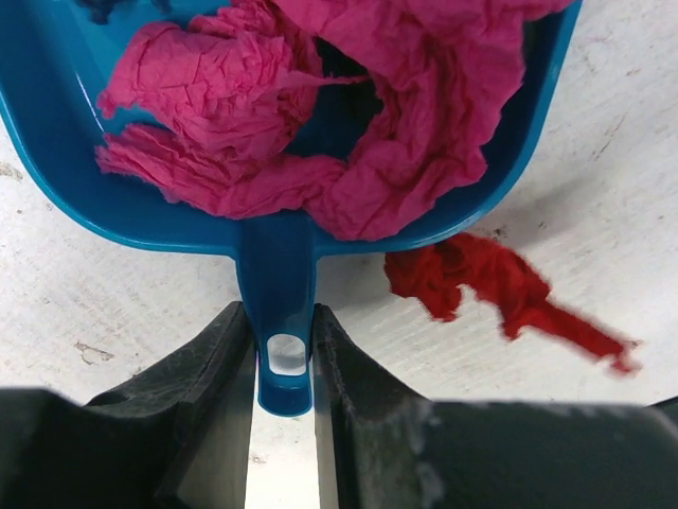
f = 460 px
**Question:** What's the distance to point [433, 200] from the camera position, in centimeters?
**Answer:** 10.3

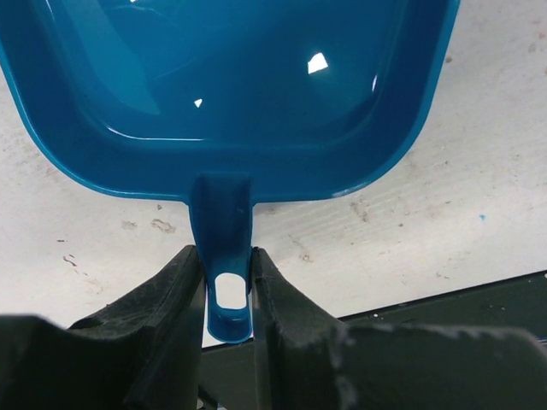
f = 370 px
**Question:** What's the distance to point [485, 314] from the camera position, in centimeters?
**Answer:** 22.3

